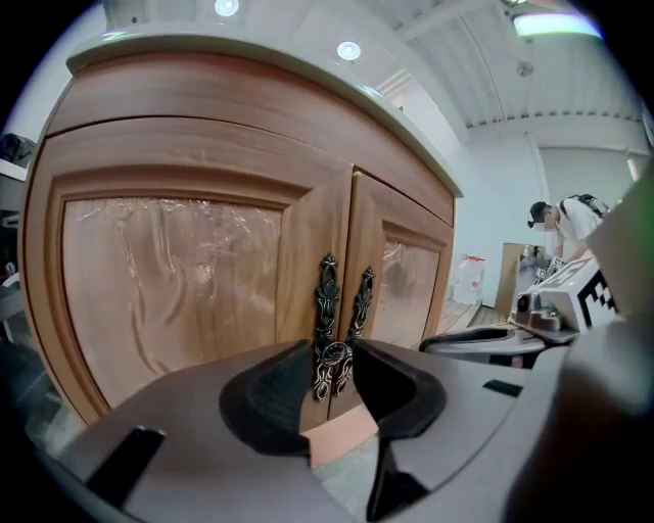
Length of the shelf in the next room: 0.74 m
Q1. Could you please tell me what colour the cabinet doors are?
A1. The cabinet doors are light brown.

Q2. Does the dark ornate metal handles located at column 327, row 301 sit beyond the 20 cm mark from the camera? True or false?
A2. false

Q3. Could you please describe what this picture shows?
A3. A gripper is in front of a wooden two-door cabinet with ornate metal handles, while a person in a dark cap stands in the background of a bright room with white walls.

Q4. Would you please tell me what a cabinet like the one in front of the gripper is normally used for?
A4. A cabinet is normally used for storing things behind closed doors.

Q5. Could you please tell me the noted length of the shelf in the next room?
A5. The noted length of the shelf in the next room is 0.74 m.

